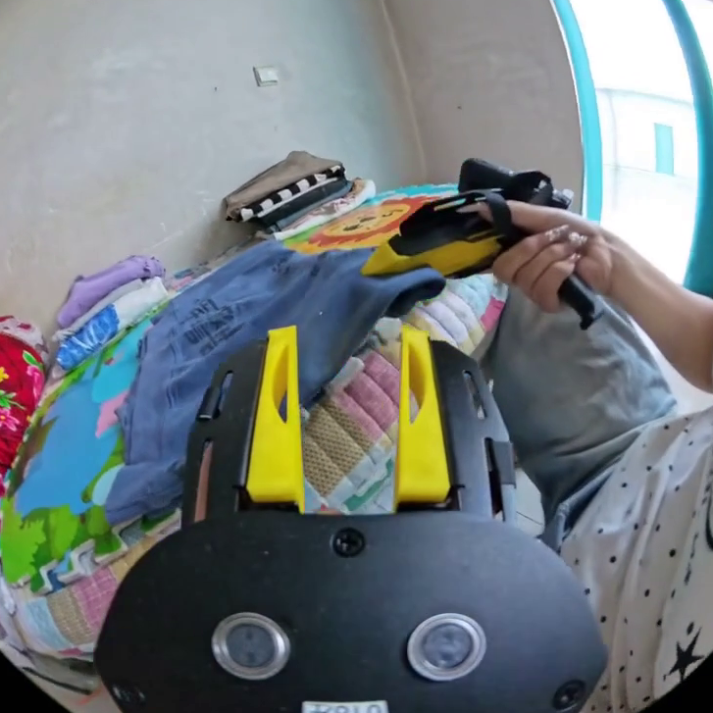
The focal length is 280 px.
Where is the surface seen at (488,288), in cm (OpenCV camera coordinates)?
(20.9, -10.3, 39.5)

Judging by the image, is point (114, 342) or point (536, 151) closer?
point (114, 342)

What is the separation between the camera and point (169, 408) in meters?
0.283

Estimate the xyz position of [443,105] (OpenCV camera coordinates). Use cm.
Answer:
(56.8, -158.0, 123.7)

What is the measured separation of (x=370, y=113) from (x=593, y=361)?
1743 mm

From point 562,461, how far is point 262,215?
3.212 ft

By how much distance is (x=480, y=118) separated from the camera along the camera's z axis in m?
1.158

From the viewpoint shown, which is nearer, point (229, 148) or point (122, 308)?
point (122, 308)

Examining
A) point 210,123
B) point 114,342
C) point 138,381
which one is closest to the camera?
point 138,381

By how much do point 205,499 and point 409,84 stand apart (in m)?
2.228

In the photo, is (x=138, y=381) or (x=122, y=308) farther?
(x=122, y=308)

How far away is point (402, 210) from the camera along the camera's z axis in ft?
2.294

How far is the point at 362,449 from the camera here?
27.4 centimetres

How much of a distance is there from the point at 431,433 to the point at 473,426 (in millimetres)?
14

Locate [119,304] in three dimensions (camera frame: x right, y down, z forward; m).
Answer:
(-0.674, -0.126, 0.600)

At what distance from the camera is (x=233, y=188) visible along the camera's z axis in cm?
99.1

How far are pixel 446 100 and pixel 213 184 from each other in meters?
1.508

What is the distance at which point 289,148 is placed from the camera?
1.061m

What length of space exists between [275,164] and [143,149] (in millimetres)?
600

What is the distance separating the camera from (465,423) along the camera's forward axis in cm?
7.9

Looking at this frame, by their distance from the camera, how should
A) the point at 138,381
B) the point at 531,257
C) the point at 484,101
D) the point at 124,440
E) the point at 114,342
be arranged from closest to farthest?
1. the point at 531,257
2. the point at 124,440
3. the point at 138,381
4. the point at 114,342
5. the point at 484,101

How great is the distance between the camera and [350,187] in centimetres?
92.0

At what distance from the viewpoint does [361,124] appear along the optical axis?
123.2cm
